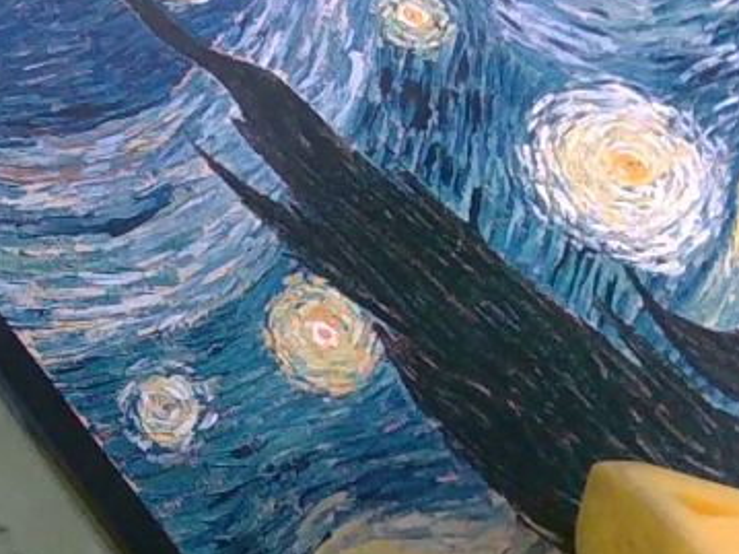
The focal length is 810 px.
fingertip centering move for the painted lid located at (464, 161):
right by 0.028 meters, up by 0.020 meters
